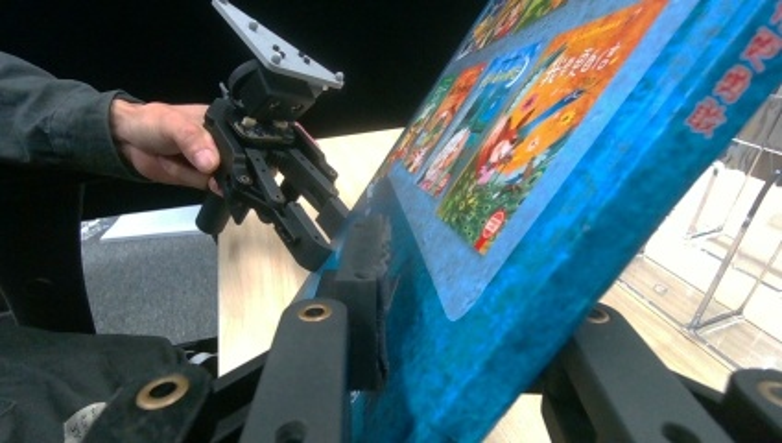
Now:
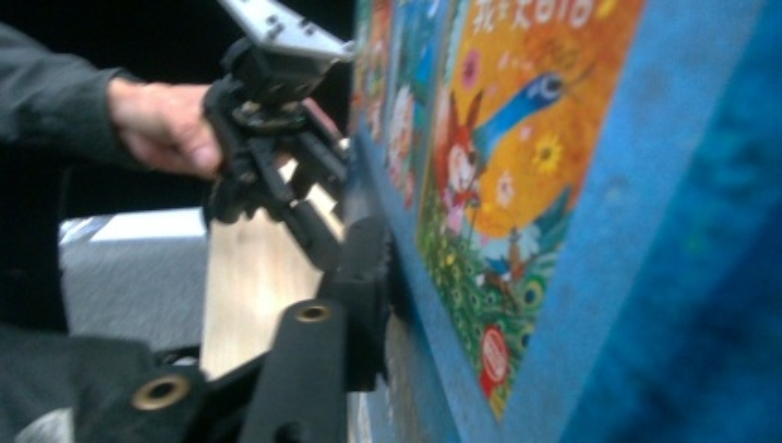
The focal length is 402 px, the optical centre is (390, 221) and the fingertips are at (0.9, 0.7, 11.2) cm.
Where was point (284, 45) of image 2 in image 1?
[286, 68]
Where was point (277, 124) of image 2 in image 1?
[271, 139]
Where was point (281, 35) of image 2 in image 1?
[283, 61]
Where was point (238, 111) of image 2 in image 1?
[238, 124]
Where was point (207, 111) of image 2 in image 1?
[208, 122]
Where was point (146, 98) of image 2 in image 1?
[147, 114]
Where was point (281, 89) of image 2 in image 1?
[277, 108]
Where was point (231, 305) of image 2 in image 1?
[241, 302]
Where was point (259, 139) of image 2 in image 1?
[254, 149]
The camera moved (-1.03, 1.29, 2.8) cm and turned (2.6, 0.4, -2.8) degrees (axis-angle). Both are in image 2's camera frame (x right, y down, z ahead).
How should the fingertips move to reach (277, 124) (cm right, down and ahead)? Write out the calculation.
Same point in image 1: (271, 139)
Lens distortion: small
With the camera's turn undone = (271, 139) rotated by (-2.6, -0.4, 2.8) degrees = (273, 152)
Shift in y = 152 − 124 = 28 px
Pixels from centre = 152 − 221 = -69 px
Depth = (focal length × move down − pixels from centre × move ahead) ÷ shift = (402 × 1.29 − (-69) × 2.8) ÷ 28 = (518.58 − (-193.2)) ÷ 28 = 711.78 ÷ 28 = 25.4 cm
Right of the camera = (x − centre x) × depth ÷ focal length = (277 − 390) × 25.4 ÷ 402 = -7.1 cm
Down from the camera = (y − centre y) × depth ÷ focal length = (124 − 221) × 25.4 ÷ 402 = -6.1 cm
From the fingertips = (right, down, depth) − fingertips = (-7.1, -6.1, 25.4) − (0.9, 0.7, 11.2) = (-8.0, -6.8, 14.2) cm
Between the fingers? no
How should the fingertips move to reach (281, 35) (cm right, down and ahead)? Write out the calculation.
Same point in image 1: (283, 61)
Lens distortion: small
With the camera's turn undone = (283, 61) rotated by (-2.6, -0.4, 2.8) degrees = (289, 77)
Shift in y = 77 − 35 = 42 px
Pixels from centre = 77 − 221 = -144 px
Depth = (focal length × move down − pixels from centre × move ahead) ÷ shift = (402 × 1.29 − (-144) × 2.8) ÷ 42 = (518.58 − (-403.2)) ÷ 42 = 921.78 ÷ 42 = 21.9 cm
Right of the camera = (x − centre x) × depth ÷ focal length = (281 − 390) × 21.9 ÷ 402 = -5.9 cm
Down from the camera = (y − centre y) × depth ÷ focal length = (35 − 221) × 21.9 ÷ 402 = -10.1 cm
From the fingertips = (right, down, depth) − fingertips = (-5.9, -10.1, 21.9) − (0.9, 0.7, 11.2) = (-6.8, -10.8, 10.7) cm
Between the fingers? no
